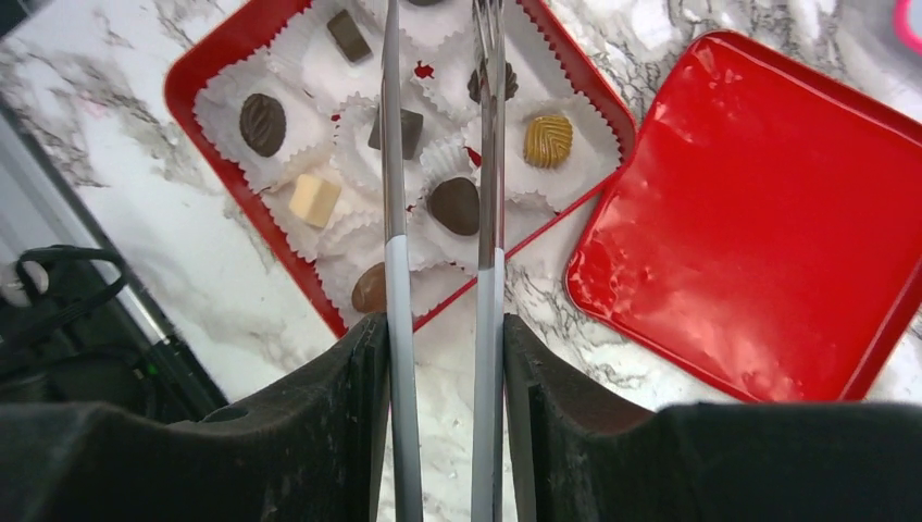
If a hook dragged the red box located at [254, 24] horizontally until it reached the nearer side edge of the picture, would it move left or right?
Left
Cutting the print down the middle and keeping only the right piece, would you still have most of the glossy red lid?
Yes
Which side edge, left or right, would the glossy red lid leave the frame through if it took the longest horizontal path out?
Left
